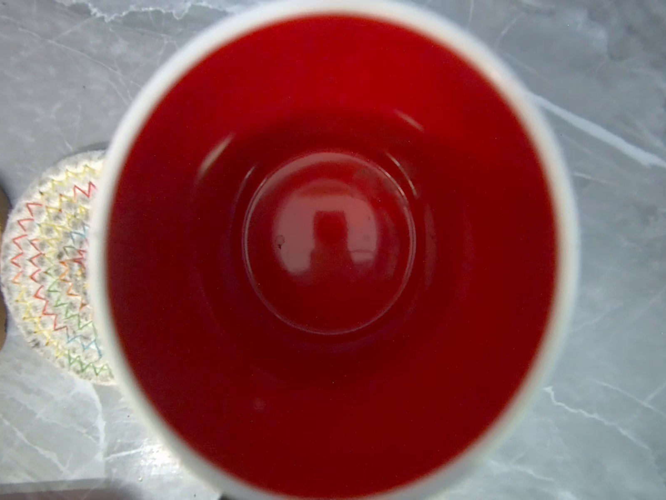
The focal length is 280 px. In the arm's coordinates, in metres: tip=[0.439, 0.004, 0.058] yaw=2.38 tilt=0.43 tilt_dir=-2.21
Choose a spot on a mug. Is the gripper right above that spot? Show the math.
Mug: pixel (334, 259)
Going straight down, the gripper lands at: (322, 346)
Gap right in the picture ≈ 0.005 m
Gap up in the picture ≈ 0.042 m
Picture right, in the arm's axes = (cos(yaw), sin(yaw)) = (cos(2.38), sin(2.38)) = (-0.724, 0.690)
Picture up, in the arm's axes = (-sin(yaw), cos(yaw)) = (-0.690, -0.724)
Move = gap right * picture right + gap up * picture up = 0.005 * (-0.724, 0.690) + 0.042 * (-0.690, -0.724) = (-0.033, -0.027) m
New position = tip + move = (0.439, 0.004) + (-0.033, -0.027) = (0.406, -0.023) m
Length of the move = sqrt((-0.033)^2 + (-0.027)^2) = 0.043 m
Lined up (within 0.02 m)? 0.043 >= 0.02, so no
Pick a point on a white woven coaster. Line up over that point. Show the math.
White woven coaster: pixel (45, 238)
Going straight down, the gripper lands at: (322, 346)
Gap right in the picture ≈ -0.134 m
Gap up in the picture ≈ 0.051 m
Picture right, in the arm's axes = (cos(yaw), sin(yaw)) = (cos(2.38), sin(2.38)) = (-0.724, 0.690)
Picture up, in the arm's axes = (-sin(yaw), cos(yaw)) = (-0.690, -0.724)
Move = gap right * picture right + gap up * picture up = -0.134 * (-0.724, 0.690) + 0.051 * (-0.690, -0.724) = (0.062, -0.129) m
New position = tip + move = (0.439, 0.004) + (0.062, -0.129) = (0.501, -0.125) m
Length of the move = sqrt(0.062^2 + (-0.129)^2) = 0.143 m
Lined up before moving (within 0.02 m)? 0.143 >= 0.02, so no
